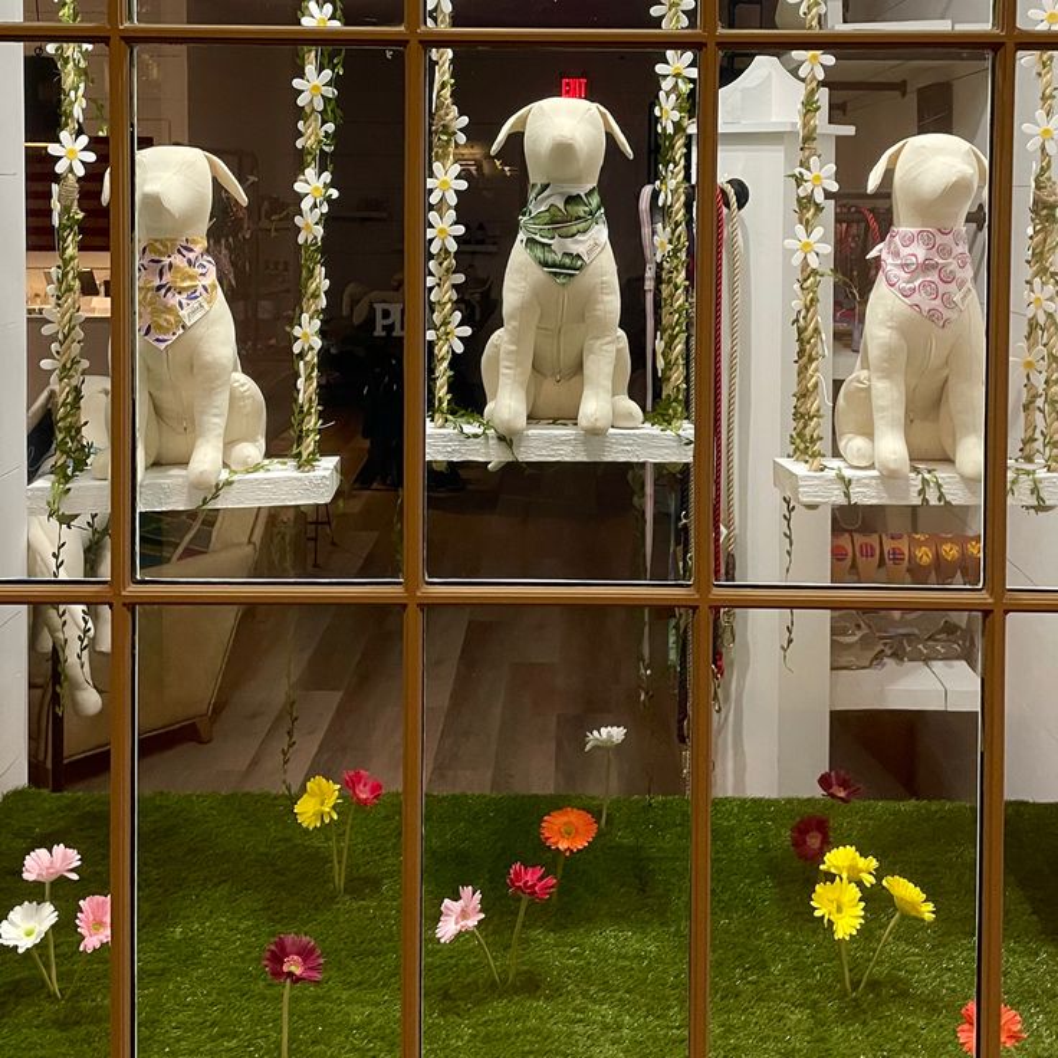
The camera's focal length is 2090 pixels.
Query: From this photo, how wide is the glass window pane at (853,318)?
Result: I'd put it at 37.0cm.
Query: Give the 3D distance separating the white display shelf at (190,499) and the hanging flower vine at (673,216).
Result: Approximately 81.3cm.
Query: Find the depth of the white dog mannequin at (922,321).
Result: Roughly 304.9cm.
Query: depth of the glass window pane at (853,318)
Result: 305.5cm, roughly.
